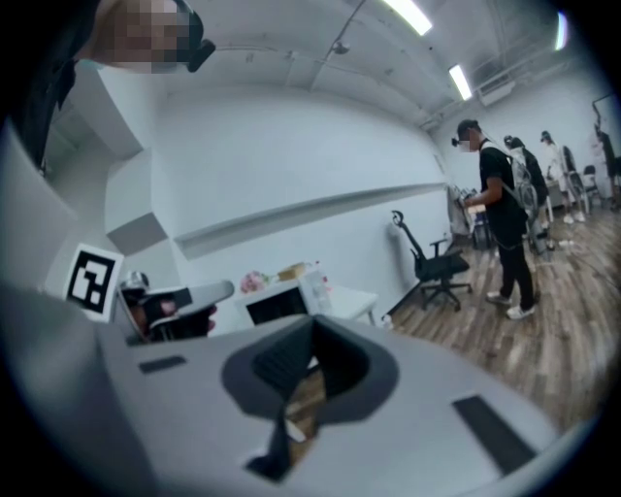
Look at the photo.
(1) How much greater is the camera distance to the spot at pixel (338, 278) than to the spot at pixel (285, 181) (cm)?
Solution: Estimated 23.0 cm.
(2) In terms of depth, which comes first from the camera: the spot at pixel (278, 254) or the spot at pixel (401, 133)?
Solution: The spot at pixel (278, 254), it seems.
(3) depth of the spot at pixel (416, 327)
Give it in cm.
Solution: It's roughly 115.5 cm from the lens.
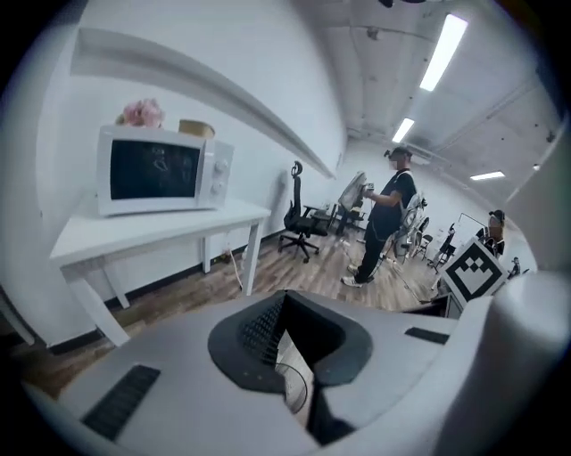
(4) How much greater is the camera distance to the spot at pixel (384, 300) than to the spot at pixel (252, 224) (cm)?
Solution: Estimated 58.8 cm.
(5) In terms of depth, which comes first from the camera: the spot at pixel (252, 126) or the spot at pixel (187, 147)?
Solution: The spot at pixel (187, 147), it seems.
(6) depth of the spot at pixel (260, 183)
Give it in cm.
Solution: It's roughly 144.0 cm from the lens.
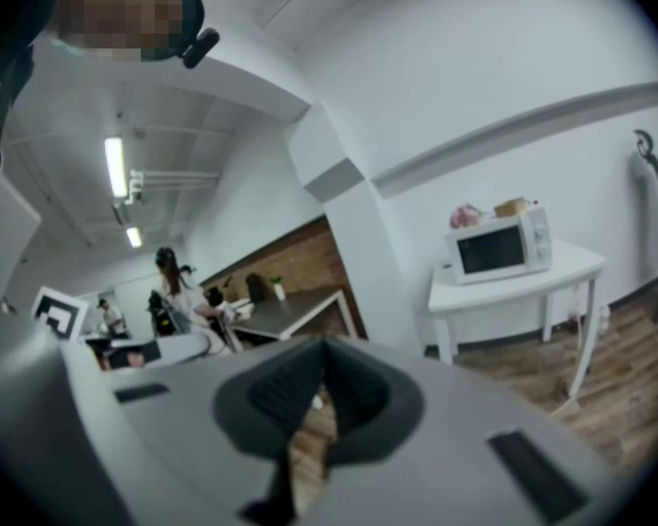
(7) How much greater is the camera distance to the spot at pixel (357, 253) than to the spot at pixel (390, 358) (cm)?
Solution: Estimated 116.2 cm.
(8) In terms of depth, which comes first from the camera: the spot at pixel (470, 149) or the spot at pixel (202, 237)?
Solution: The spot at pixel (470, 149), it seems.
(9) depth of the spot at pixel (456, 335)
Give it in cm.
Solution: It's roughly 112.6 cm from the lens.
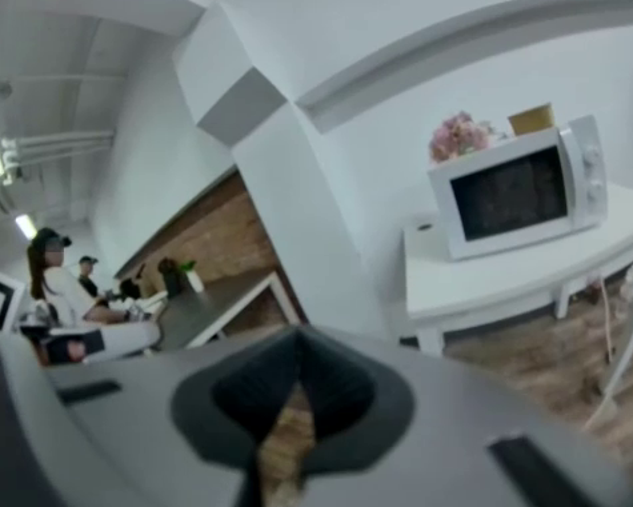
(10) How much greater is the camera distance to the spot at pixel (155, 166) than to the spot at pixel (413, 60) (cm)?
Solution: Estimated 68.1 cm.
(11) In terms of depth, which comes first from the camera: the spot at pixel (231, 183) or the spot at pixel (160, 230)?
Solution: The spot at pixel (231, 183), it seems.
(12) depth of the spot at pixel (395, 250)
Give it in cm.
Solution: It's roughly 97.0 cm from the lens.
